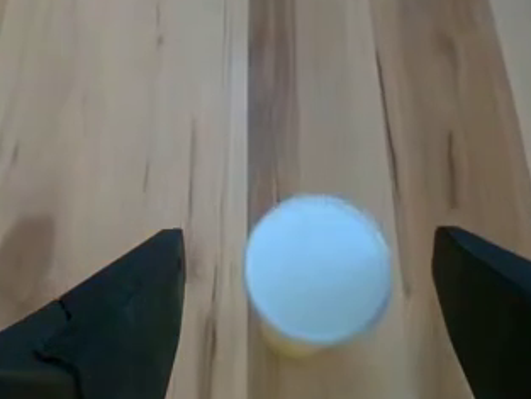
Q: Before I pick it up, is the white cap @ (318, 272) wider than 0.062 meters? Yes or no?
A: no
